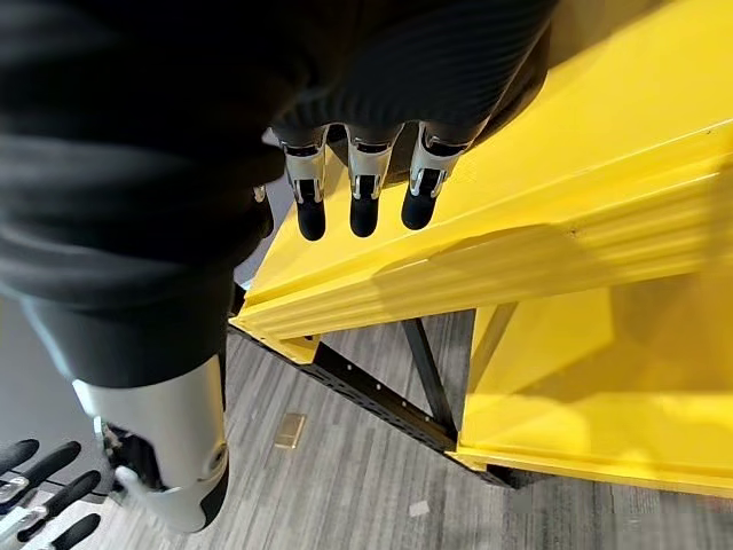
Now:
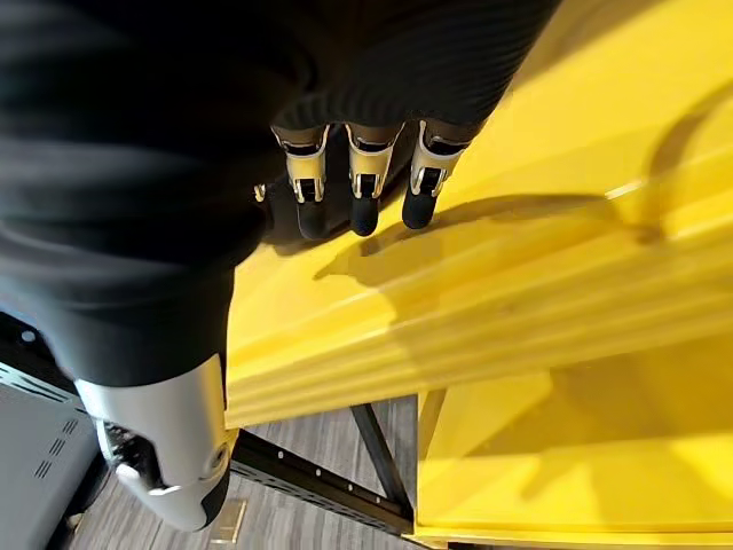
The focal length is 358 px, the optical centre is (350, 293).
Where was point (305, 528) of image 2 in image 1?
[355, 444]
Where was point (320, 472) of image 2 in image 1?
[380, 386]
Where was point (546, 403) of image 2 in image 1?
[604, 353]
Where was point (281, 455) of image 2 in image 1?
[349, 367]
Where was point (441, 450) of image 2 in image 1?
[490, 387]
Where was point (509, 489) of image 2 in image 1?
[553, 425]
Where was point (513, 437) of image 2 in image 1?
[564, 380]
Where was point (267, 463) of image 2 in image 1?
[339, 372]
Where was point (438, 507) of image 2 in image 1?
[481, 432]
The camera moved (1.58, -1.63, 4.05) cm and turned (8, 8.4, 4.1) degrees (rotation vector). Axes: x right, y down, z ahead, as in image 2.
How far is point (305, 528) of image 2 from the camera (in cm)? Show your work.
Match in image 1: (355, 444)
Lens distortion: small
Corrected for the turn = (355, 444) rotated by (-8, -8.4, -4.1) degrees = (314, 509)
Shift in y = 509 - 528 = -19 px
Pixels from centre = 509 - 293 = 216 px
Depth = (focal length × move down - pixels from centre × move ahead) / shift = (358 × (-1.63) - 216 × 4.05) / (-19) = (-583.54 - 874.8) / (-19) = -1458.34 / (-19) = 76.8 cm
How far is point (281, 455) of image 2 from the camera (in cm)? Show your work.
Match in image 1: (349, 367)
Lens distortion: small
Corrected for the turn = (349, 367) rotated by (-8, -8.4, -4.1) degrees = (302, 424)
Shift in y = 424 - 455 = -31 px
Pixels from centre = 424 - 293 = 131 px
Depth = (focal length × move down - pixels from centre × move ahead) / shift = (358 × (-1.63) - 131 × 4.05) / (-31) = (-583.54 - 530.55) / (-31) = -1114.09 / (-31) = 35.9 cm
